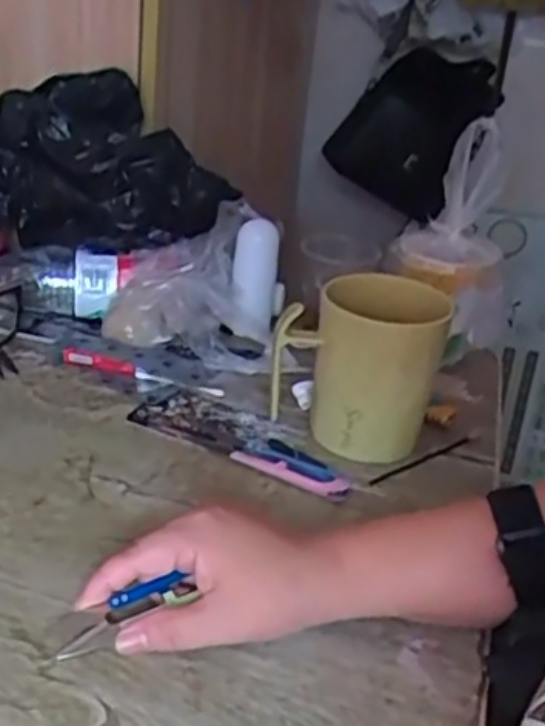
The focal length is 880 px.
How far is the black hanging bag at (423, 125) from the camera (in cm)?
140.8
